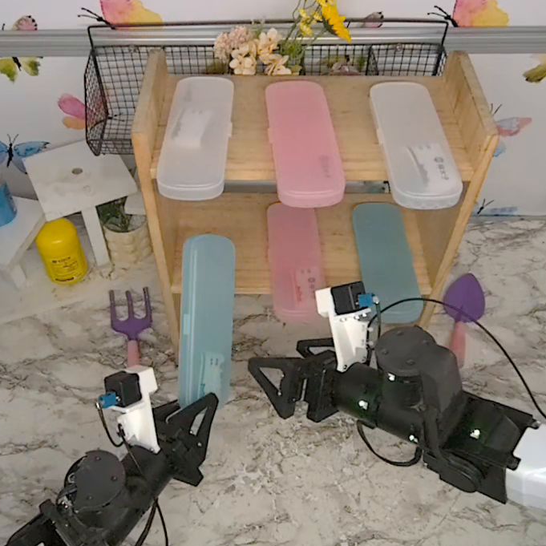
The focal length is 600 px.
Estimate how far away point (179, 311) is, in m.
0.727
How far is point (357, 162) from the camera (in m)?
0.698
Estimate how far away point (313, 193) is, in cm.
65.6
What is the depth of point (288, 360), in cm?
63.1
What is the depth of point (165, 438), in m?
0.657
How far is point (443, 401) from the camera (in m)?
0.556
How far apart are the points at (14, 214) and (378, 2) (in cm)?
68.5
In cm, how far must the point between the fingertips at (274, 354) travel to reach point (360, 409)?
13.7
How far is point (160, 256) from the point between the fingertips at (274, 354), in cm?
20.8
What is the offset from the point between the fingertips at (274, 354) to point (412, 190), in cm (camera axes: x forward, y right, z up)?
-7.0, 14.8, 18.8
